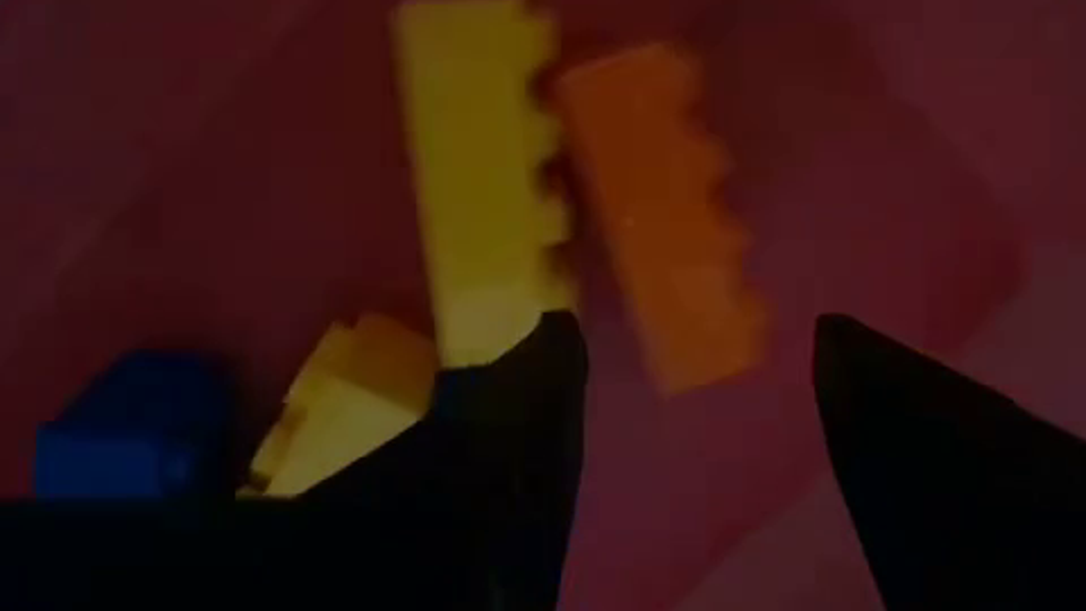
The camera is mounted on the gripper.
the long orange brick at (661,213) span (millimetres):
62
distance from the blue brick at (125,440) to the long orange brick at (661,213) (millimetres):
104
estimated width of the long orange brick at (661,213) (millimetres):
23
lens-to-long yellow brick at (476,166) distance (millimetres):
124
